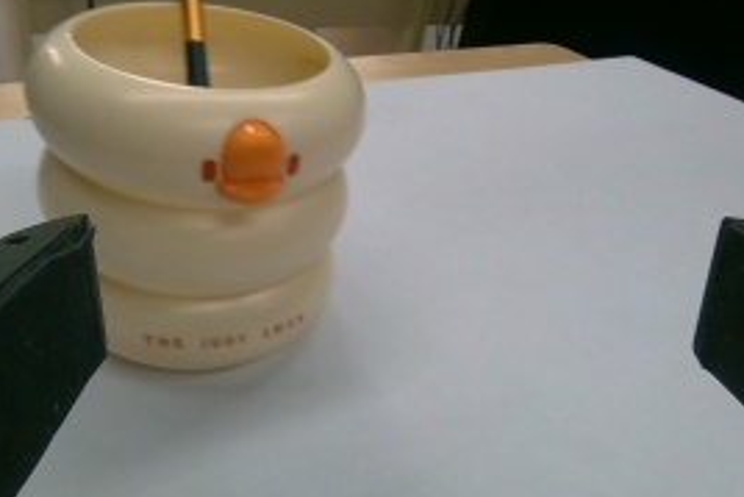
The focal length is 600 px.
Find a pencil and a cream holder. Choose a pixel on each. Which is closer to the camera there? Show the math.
Pencil: pixel (195, 29), depth ≈ 20.6 cm
Cream holder: pixel (198, 167), depth ≈ 15.4 cm
Depths: 15.4 < 20.6
Closer to the camera: cream holder
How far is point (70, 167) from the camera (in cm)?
17.5
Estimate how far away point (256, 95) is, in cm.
15.8
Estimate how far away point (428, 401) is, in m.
0.212
